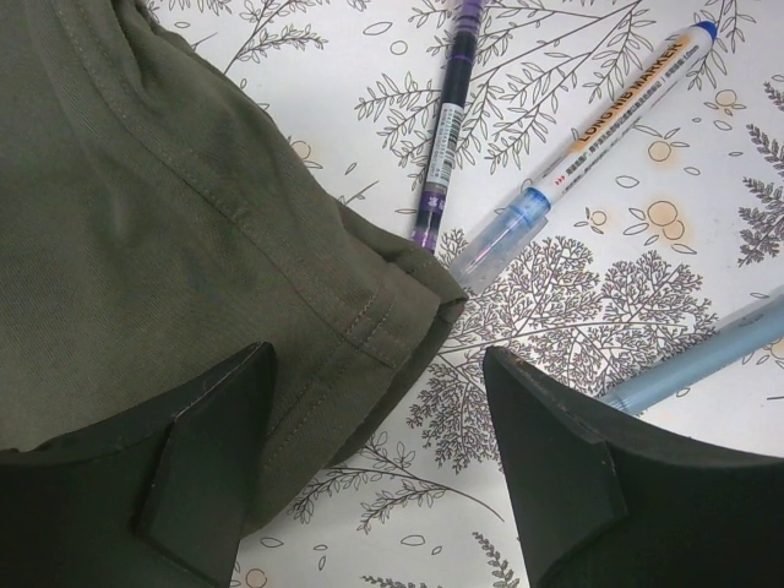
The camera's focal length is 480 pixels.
To be level with the blue-capped marker near <505, 238>, the gripper must still advance 44 mm.
The left/right displacement of the purple pen relative to the tool tip is 31 mm to the right.
Looking down the gripper's axis, the fingertips are behind the dark green cloth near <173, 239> by 27 mm.
Depth-wise, along the approach, the purple pen lies in front of the fingers by 100 mm.
